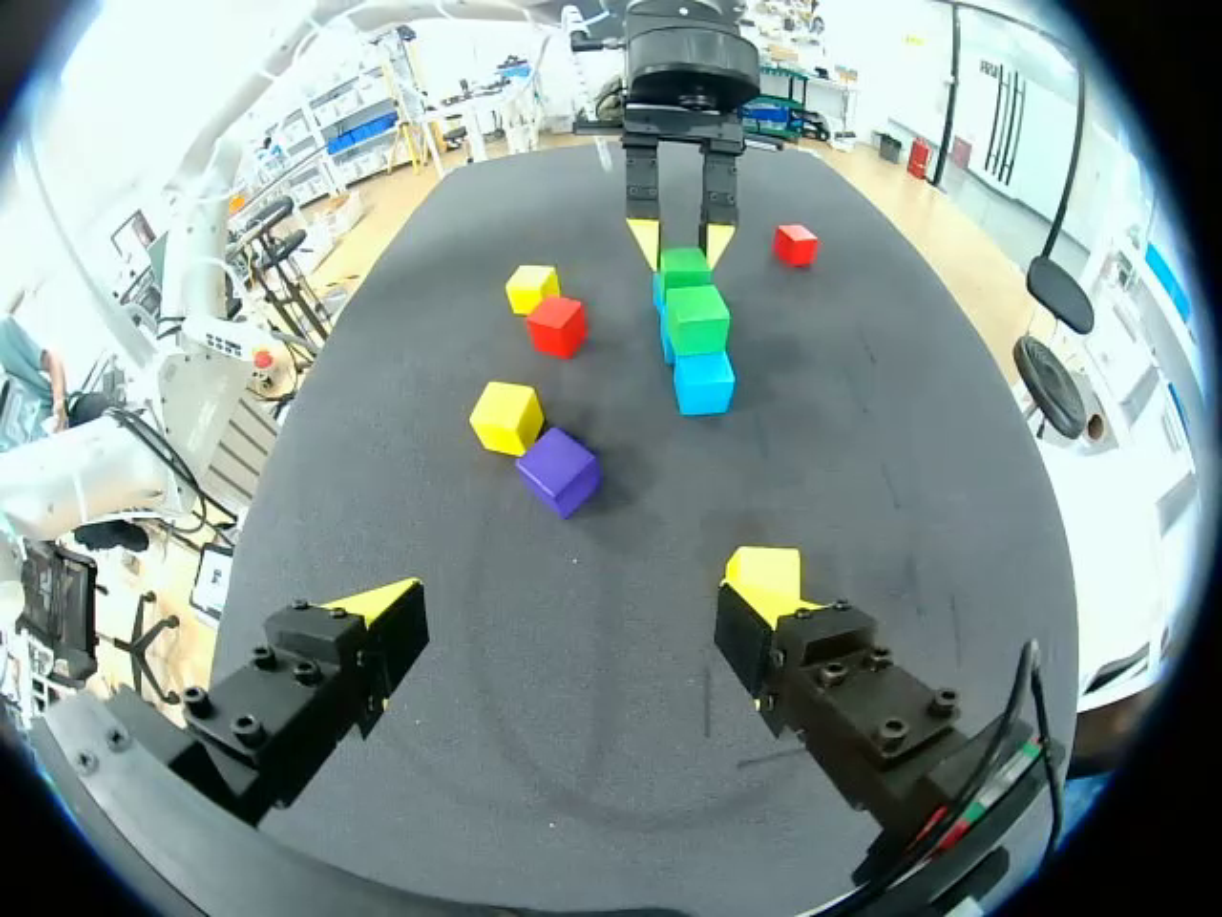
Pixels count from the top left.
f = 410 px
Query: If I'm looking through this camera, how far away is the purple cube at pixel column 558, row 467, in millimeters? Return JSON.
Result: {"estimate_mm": 198}
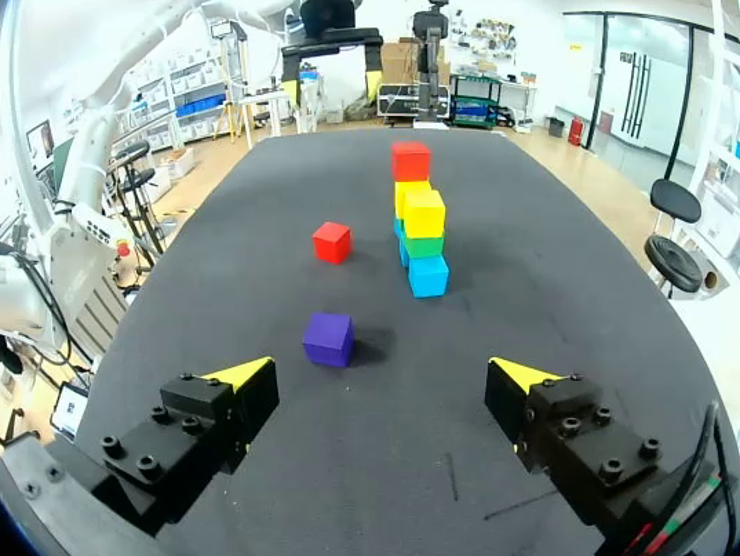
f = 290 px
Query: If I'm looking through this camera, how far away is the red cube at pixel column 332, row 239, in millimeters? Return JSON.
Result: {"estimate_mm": 290}
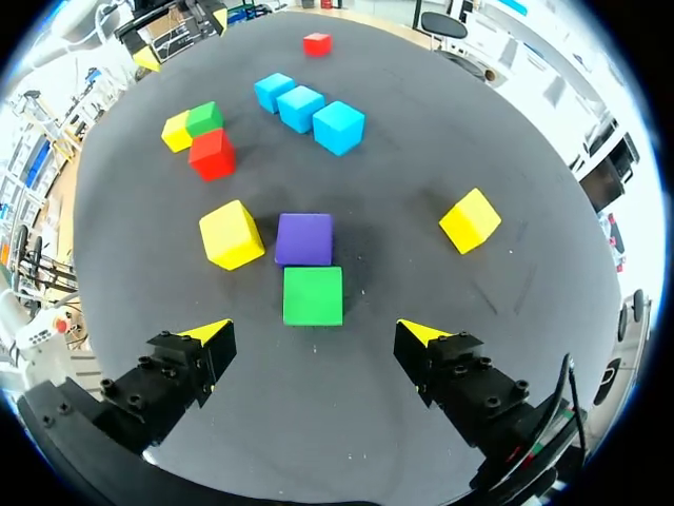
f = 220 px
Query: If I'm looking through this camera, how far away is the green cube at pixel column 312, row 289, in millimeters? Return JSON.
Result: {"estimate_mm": 110}
